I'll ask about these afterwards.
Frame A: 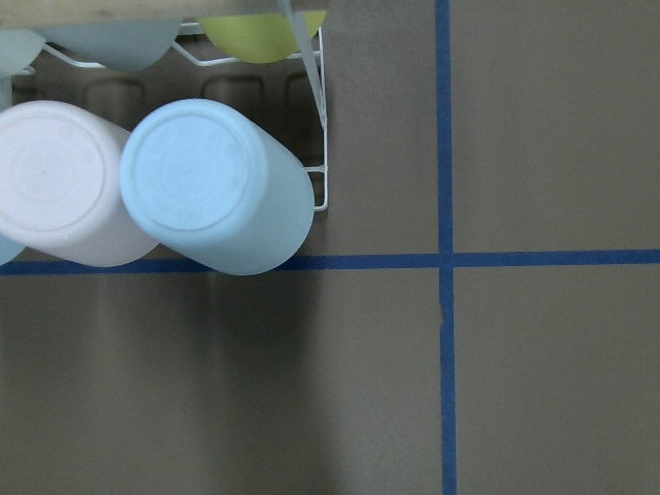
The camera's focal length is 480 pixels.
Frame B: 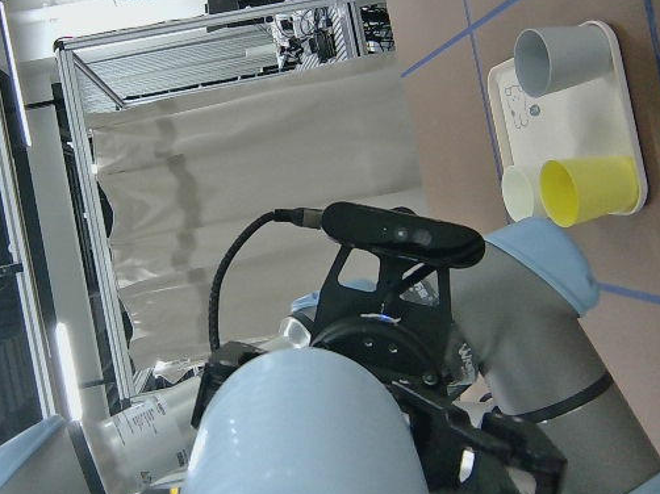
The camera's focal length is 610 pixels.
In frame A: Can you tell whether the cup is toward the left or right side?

left

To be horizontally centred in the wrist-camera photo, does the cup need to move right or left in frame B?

left

